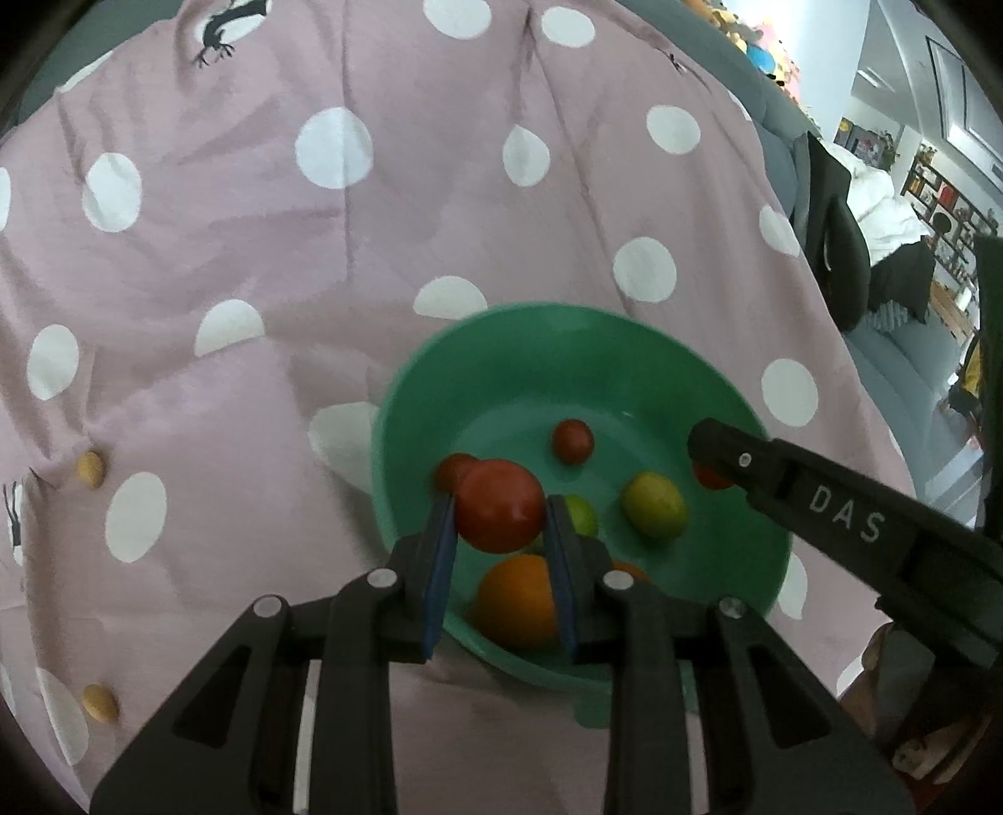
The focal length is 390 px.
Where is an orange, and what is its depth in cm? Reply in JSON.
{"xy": [516, 602], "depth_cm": 14.9}
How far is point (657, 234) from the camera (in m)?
0.346
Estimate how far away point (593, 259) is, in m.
0.363
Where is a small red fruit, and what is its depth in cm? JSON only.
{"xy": [572, 440], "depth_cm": 23.5}
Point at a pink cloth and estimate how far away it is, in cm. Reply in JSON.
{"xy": [250, 250], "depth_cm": 25.0}
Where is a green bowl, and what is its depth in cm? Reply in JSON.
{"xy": [433, 370], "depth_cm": 18.9}
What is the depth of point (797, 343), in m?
0.310
